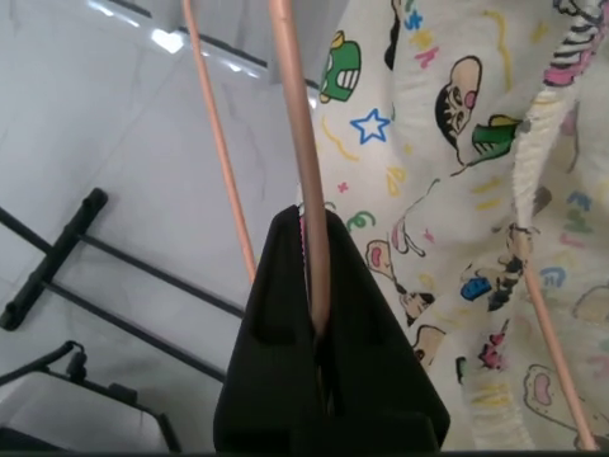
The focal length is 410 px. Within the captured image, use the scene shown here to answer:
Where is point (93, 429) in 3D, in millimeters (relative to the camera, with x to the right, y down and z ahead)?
(-361, 344, 668)

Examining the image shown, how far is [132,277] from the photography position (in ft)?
3.412

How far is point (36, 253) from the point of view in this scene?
1.022 m

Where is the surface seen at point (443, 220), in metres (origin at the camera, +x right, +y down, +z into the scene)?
(0.060, -0.004, 0.185)

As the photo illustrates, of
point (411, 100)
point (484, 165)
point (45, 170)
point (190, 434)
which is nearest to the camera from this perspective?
point (484, 165)

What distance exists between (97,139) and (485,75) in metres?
1.224

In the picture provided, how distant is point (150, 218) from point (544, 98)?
1.109 meters

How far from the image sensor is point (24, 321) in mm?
957

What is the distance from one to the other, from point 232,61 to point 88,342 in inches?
37.44

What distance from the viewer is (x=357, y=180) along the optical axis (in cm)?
31.1

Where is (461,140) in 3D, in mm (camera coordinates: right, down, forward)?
(73, -41, 198)

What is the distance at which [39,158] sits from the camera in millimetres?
1119

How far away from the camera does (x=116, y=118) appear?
1.201 meters

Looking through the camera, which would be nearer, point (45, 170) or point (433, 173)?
point (433, 173)

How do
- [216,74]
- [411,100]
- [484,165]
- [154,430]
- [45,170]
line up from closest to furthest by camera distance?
[484,165] < [411,100] < [154,430] < [45,170] < [216,74]

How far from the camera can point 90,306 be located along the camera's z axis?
0.990m

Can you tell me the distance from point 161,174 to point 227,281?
0.370m

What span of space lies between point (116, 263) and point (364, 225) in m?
0.911

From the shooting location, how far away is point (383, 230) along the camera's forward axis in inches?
12.22

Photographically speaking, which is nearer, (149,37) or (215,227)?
(215,227)

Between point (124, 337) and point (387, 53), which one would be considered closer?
point (387, 53)

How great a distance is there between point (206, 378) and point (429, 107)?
36.43 inches

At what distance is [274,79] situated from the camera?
1.292 metres
